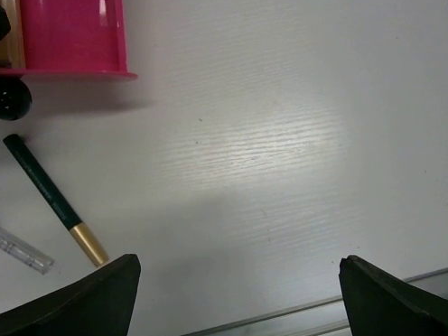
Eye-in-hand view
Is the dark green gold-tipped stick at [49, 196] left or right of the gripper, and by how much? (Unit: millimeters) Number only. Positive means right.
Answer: -160
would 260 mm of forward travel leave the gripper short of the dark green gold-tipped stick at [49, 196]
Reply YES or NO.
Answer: NO
